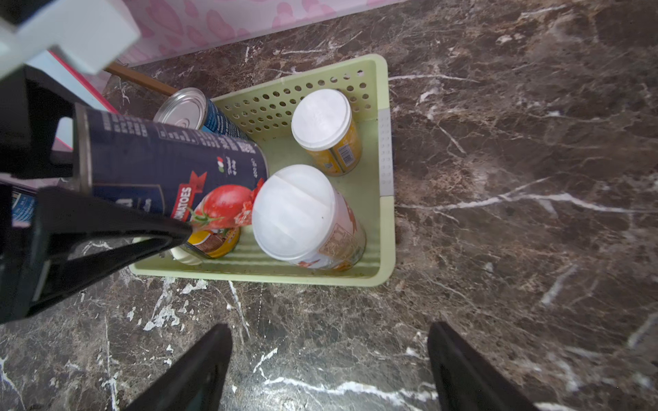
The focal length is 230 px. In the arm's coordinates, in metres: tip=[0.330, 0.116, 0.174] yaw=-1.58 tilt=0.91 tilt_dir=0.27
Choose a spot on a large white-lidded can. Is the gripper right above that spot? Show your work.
Large white-lidded can: pixel (309, 232)
Going straight down, the gripper lands at: (379, 320)
Offset right in the picture ≈ -0.026 m
Offset up in the picture ≈ 0.055 m
Picture right, in the arm's axes = (cos(yaw), sin(yaw)) = (cos(-1.58), sin(-1.58)) = (-0.009, -1.000)
Picture up, in the arm's axes = (-sin(yaw), cos(yaw)) = (1.000, -0.009)
Move = offset right × picture right + offset up × picture up = -0.026 × (-0.009, -1.000) + 0.055 × (1.000, -0.009) = (0.055, 0.026) m
New position = tip + move = (0.330, 0.116) + (0.055, 0.026) = (0.385, 0.142) m
Length of the move = √(0.055² + 0.026²) = 0.061 m
Lined up (within 0.02 m)? 0.061 ≥ 0.02, so no
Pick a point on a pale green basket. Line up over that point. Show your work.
Pale green basket: pixel (259, 107)
Going straight down, the gripper lands at: (379, 320)
Offset right in the picture ≈ -0.128 m
Offset up in the picture ≈ 0.238 m
Picture right, in the arm's axes = (cos(yaw), sin(yaw)) = (cos(-1.58), sin(-1.58)) = (-0.009, -1.000)
Picture up, in the arm's axes = (-sin(yaw), cos(yaw)) = (1.000, -0.009)
Move = offset right × picture right + offset up × picture up = -0.128 × (-0.009, -1.000) + 0.238 × (1.000, -0.009) = (0.239, 0.126) m
New position = tip + move = (0.330, 0.116) + (0.239, 0.126) = (0.569, 0.242) m
Length of the move = √(0.239² + 0.126²) = 0.270 m
Lined up before moving (within 0.02 m)? 0.270 ≥ 0.02, so no
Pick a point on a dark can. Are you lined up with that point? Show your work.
Dark can: pixel (188, 174)
Going straight down, the gripper lands at: (379, 320)
Offset right in the picture ≈ -0.092 m
Offset up in the picture ≈ 0.083 m
Picture right, in the arm's axes = (cos(yaw), sin(yaw)) = (cos(-1.58), sin(-1.58)) = (-0.009, -1.000)
Picture up, in the arm's axes = (-sin(yaw), cos(yaw)) = (1.000, -0.009)
Move = offset right × picture right + offset up × picture up = -0.092 × (-0.009, -1.000) + 0.083 × (1.000, -0.009) = (0.084, 0.091) m
New position = tip + move = (0.330, 0.116) + (0.084, 0.091) = (0.414, 0.207) m
Length of the move = √(0.084² + 0.091²) = 0.124 m
Lined up (within 0.02 m)? 0.124 ≥ 0.02, so no
